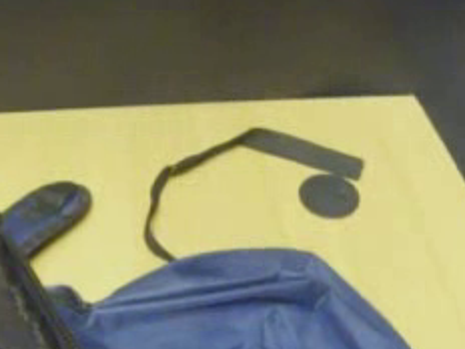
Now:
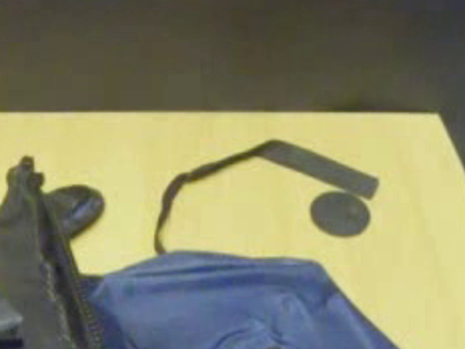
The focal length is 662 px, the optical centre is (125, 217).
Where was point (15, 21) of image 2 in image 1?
out of view
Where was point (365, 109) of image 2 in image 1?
[344, 92]
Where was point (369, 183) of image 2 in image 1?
[355, 165]
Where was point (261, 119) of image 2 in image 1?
[242, 107]
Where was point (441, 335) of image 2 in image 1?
[442, 308]
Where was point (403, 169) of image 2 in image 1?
[387, 150]
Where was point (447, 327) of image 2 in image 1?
[447, 301]
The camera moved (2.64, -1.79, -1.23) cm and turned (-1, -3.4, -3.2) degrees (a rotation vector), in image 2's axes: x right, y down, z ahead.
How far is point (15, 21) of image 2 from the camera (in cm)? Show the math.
In image 1: out of view, so can't triangulate
Estimated depth ~ 61.5 cm
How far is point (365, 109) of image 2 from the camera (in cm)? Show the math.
In image 1: (344, 92)
Lens distortion: too large to triangulate
Estimated depth ~ 67.8 cm
